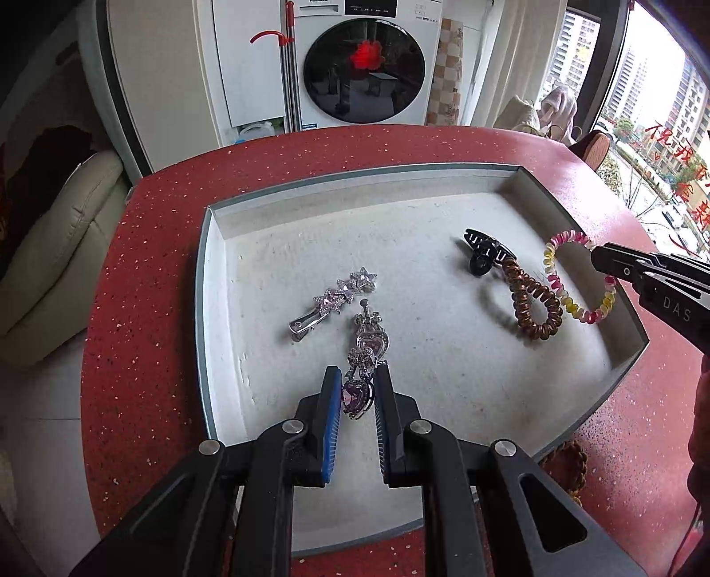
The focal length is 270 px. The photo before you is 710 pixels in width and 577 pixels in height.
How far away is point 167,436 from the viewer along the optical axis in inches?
4.81

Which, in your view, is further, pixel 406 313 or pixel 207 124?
pixel 207 124

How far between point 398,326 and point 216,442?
0.118 m

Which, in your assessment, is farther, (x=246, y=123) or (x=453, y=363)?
(x=246, y=123)

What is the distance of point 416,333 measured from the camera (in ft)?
0.514

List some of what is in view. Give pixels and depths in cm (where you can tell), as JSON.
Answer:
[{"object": "brown spiral hair tie", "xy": [533, 306]}, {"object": "shallow white tray", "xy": [213, 275], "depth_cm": 15.5}, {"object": "star hair clip", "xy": [333, 302], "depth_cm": 16.0}, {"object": "brown beaded bracelet", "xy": [570, 466]}, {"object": "pink-and-yellow spiral hair tie", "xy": [573, 284]}]

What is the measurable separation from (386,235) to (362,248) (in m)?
0.022

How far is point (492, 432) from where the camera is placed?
12.8 cm

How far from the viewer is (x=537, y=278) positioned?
183 millimetres

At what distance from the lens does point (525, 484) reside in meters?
0.049

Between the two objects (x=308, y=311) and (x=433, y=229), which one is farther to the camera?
(x=433, y=229)

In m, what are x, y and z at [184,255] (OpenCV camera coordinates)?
(-0.143, -0.040, 0.191)

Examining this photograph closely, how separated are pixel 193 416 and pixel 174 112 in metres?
0.846

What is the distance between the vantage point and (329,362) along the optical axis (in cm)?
14.7

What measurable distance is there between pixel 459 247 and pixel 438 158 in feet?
0.478

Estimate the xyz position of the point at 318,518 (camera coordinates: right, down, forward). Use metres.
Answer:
(-0.020, 0.107, 0.105)

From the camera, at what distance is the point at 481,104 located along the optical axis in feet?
2.890

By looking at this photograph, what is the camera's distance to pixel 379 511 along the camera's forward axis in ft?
0.354
